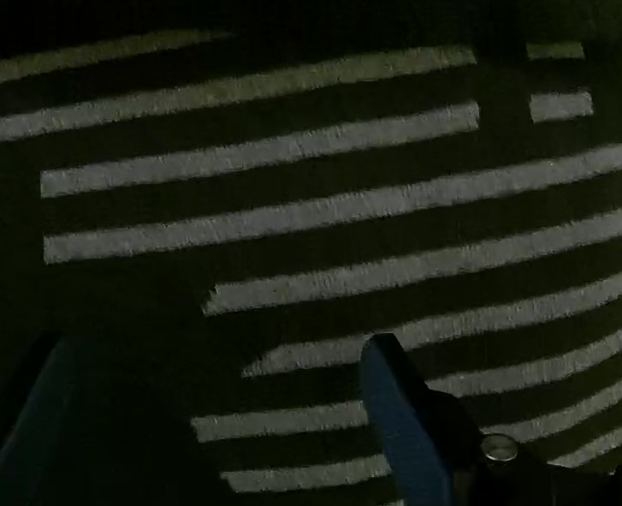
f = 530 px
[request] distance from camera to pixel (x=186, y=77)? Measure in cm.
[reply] approximately 17.7 centimeters
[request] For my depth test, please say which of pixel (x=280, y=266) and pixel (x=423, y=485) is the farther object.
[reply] pixel (x=280, y=266)
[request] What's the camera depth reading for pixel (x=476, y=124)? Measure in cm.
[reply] approximately 18.7 centimeters
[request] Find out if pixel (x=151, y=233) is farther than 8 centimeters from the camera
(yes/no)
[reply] yes
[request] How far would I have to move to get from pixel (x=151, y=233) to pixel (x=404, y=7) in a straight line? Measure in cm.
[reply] approximately 12.5 centimeters
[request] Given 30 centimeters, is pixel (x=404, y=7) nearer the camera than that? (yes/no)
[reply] yes
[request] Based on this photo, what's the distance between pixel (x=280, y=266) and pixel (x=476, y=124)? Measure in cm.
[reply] approximately 9.0 centimeters
